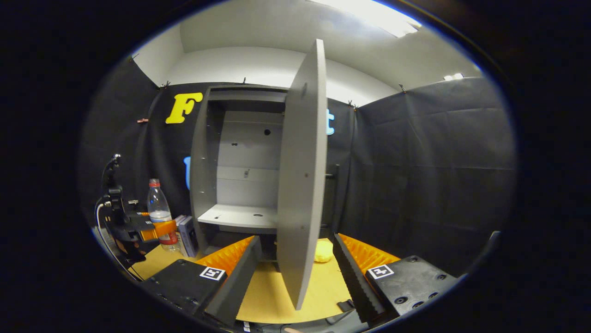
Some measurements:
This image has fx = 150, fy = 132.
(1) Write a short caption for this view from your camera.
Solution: A robot gripper faces a grey cabinet with its door swung open.
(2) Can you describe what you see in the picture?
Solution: A fisheye view shows your black and orange gripper in front of a grey cabinet with its door open, with a plastic bottle to the left and dark curtains hung with colourful letters behind.
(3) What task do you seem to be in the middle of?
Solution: Opening or closing a cabinet door
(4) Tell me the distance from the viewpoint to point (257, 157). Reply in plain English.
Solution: Measured from the camera, point (257, 157) is 75.6 centimeters away.
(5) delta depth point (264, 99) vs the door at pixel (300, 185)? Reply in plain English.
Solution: The additional distance from the camera to point (264, 99), beyond the door at pixel (300, 185), is 30.9 centimeters.
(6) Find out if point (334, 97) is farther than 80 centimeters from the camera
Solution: yep
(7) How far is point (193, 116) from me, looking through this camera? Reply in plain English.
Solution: Along the camera's viewing axis, point (193, 116) is 79.0 centimeters out.
